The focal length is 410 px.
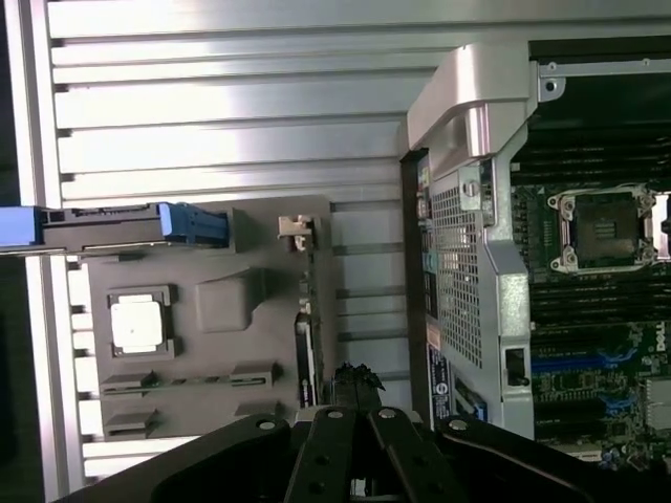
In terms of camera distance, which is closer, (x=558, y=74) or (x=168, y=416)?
(x=558, y=74)

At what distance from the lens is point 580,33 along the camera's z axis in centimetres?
37.7

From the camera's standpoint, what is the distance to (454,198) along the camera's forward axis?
0.27 m

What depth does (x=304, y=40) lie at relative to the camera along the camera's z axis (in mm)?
372

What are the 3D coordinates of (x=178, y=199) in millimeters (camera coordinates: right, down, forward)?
(-141, -52, 374)

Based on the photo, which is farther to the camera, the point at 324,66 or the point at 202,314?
the point at 324,66

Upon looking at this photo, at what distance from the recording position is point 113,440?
0.35m

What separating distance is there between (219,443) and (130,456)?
360 mm

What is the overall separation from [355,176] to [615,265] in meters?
0.25

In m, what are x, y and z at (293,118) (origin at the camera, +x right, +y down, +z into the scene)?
(-0.038, -0.125, 0.374)

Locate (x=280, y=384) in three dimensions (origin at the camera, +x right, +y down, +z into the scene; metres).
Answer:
(-0.049, 0.116, 0.375)

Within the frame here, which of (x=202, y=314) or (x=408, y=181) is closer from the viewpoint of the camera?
(x=202, y=314)

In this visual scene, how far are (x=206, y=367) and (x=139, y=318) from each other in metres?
0.07

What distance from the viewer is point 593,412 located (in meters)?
0.37

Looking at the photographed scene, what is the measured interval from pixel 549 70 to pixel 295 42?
23.9cm

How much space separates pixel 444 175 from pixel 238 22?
240mm

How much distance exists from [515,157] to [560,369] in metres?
0.19

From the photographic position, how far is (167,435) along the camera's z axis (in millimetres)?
371

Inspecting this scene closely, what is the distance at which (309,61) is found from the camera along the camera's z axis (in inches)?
14.68

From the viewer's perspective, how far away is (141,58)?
0.37 meters

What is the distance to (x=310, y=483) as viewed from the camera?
0.246ft
